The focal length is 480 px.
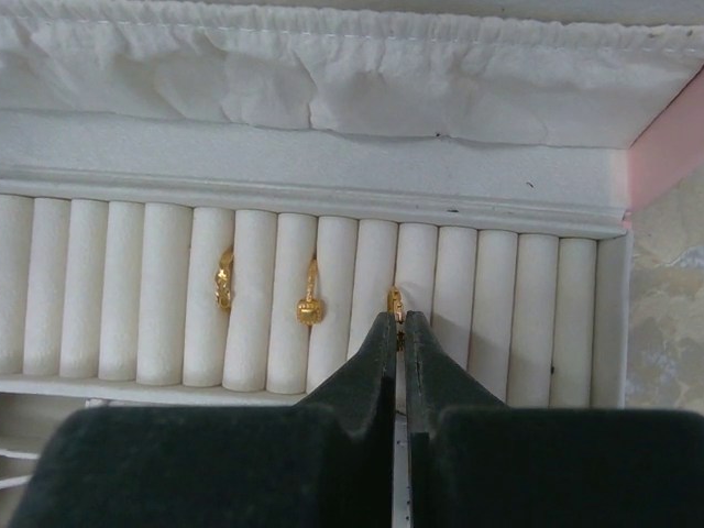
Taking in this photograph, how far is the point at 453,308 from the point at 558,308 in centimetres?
3.4

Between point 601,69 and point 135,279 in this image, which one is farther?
point 135,279

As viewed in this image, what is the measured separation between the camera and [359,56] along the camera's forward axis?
4.15 inches

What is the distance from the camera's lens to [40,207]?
0.558 feet

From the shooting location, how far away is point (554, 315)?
0.483 feet

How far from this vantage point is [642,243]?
0.21 meters

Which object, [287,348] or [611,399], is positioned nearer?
[611,399]

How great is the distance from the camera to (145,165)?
0.15m

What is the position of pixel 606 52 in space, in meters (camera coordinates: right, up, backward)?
(0.053, 0.045, -0.095)

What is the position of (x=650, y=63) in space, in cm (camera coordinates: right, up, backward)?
(6.5, 4.4, -9.7)

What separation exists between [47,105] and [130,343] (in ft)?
0.25

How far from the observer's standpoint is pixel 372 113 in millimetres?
128

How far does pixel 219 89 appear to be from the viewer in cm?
13.1

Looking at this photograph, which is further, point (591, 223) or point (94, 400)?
point (94, 400)

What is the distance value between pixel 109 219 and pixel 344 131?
3.36 inches

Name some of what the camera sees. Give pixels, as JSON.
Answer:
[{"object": "gold ring", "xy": [224, 277]}]

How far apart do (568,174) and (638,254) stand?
0.10 meters

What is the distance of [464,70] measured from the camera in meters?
0.10
